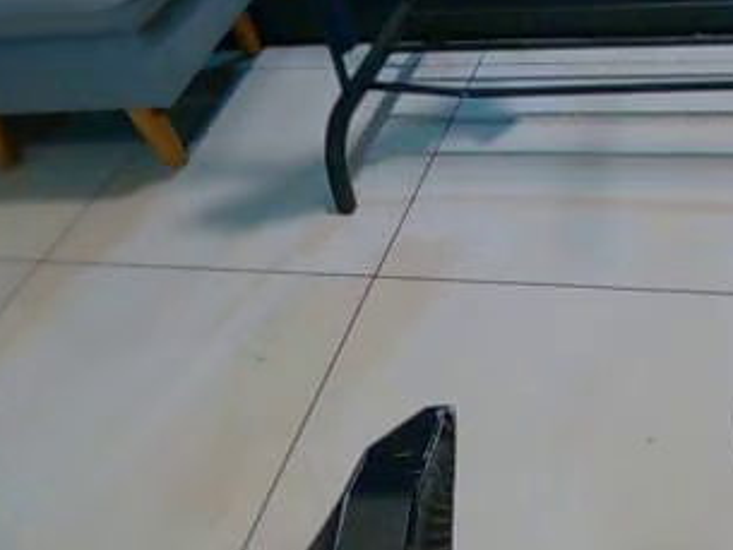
Work out how far the spot at pixel x=400, y=164 is from the camera's viewpoint. Use millimetres. Number only. Answer: 1452
Work out how far the spot at pixel x=304, y=443 is from the camera's viewpoint. Use millimetres. Number only. Answer: 1100
Work out how far the spot at pixel x=570, y=462 is from the camera's viewpoint. Use millimetres. Number only. Answer: 986
Work out how far the spot at pixel x=433, y=320 is from the camera's viewpoint. Use millimetres. Number only. Answer: 1189
Work out how far the spot at pixel x=457, y=380 is from the camera's viewpoint. Use millimetres. Number only. Answer: 1110
Work out how far the spot at pixel x=409, y=457 is from the camera's viewpoint. Use millimetres. Number only. Answer: 95
